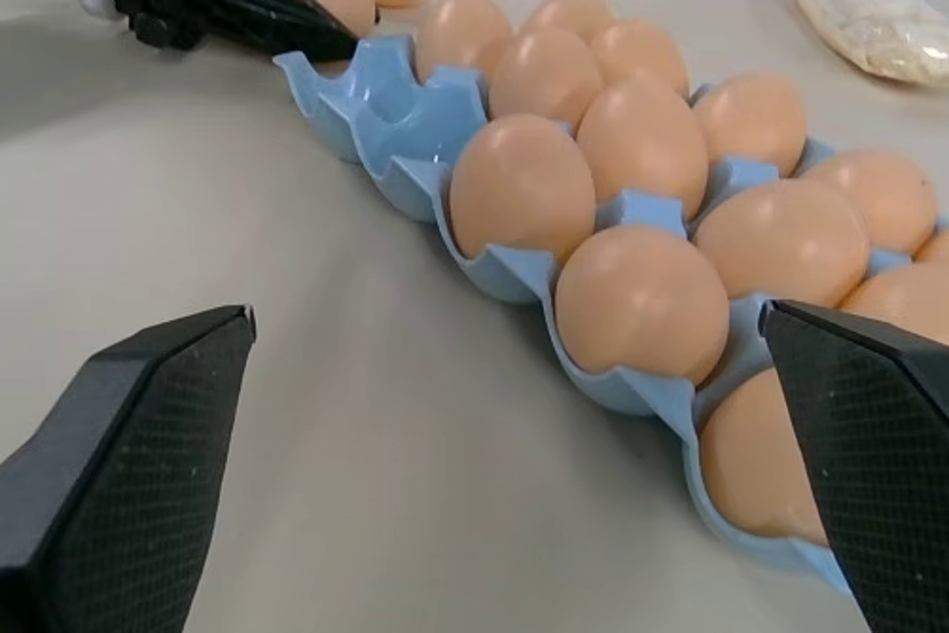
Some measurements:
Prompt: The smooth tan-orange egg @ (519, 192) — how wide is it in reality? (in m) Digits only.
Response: 0.039

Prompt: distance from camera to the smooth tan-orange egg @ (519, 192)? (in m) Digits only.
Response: 0.200

